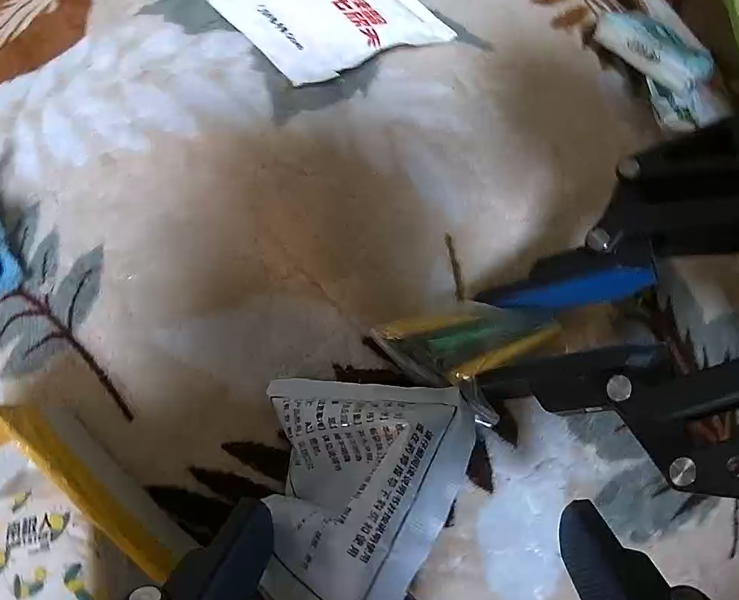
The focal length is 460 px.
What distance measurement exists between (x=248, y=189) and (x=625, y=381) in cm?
12.9

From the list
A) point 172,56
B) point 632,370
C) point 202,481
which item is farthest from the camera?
point 172,56

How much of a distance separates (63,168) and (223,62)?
0.238 feet

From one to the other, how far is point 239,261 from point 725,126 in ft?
0.526

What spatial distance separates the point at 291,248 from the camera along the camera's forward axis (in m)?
0.147

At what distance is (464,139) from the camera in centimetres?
16.7

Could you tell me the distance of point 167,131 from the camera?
150mm

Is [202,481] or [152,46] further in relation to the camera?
[152,46]

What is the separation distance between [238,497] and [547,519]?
0.347 ft

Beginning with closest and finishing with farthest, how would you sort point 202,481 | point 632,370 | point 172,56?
point 632,370 < point 202,481 < point 172,56

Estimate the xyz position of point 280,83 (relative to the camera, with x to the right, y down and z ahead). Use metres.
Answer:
(-0.035, -0.083, 0.159)

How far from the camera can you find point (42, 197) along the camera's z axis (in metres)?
0.141

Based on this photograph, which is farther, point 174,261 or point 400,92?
point 400,92

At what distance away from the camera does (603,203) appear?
170 millimetres

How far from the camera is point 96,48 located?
0.154 meters

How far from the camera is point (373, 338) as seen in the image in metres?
0.143

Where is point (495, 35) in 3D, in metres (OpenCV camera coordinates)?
(0.054, -0.126, 0.183)

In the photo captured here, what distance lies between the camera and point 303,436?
0.125m

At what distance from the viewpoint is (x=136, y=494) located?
0.386ft

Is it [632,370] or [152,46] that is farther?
[152,46]

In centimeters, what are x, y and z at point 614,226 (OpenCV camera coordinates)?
(7.1, -2.4, 12.1)

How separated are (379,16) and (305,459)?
16.9cm

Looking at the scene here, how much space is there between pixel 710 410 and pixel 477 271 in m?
0.090
